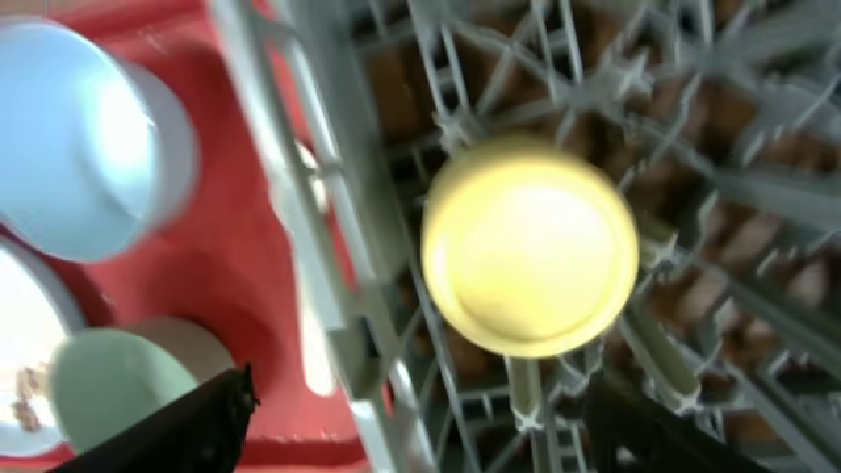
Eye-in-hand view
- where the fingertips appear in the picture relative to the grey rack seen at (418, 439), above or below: Above.
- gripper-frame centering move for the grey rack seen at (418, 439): Right: 0.001 metres / down: 0.085 metres.
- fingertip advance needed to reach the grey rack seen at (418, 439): 0.058 metres.
